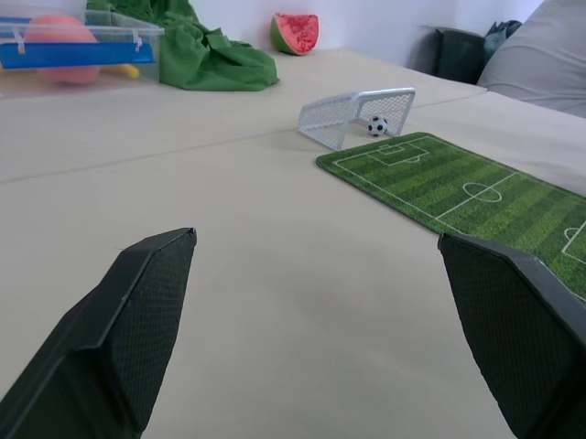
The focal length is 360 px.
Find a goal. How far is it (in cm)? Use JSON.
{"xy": [326, 118], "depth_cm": 35.6}
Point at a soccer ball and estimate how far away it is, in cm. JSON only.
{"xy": [377, 125], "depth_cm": 39.8}
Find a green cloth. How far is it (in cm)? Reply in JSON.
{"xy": [198, 58], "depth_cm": 45.6}
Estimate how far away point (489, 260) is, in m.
0.078
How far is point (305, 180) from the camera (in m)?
0.291
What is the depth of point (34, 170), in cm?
24.2
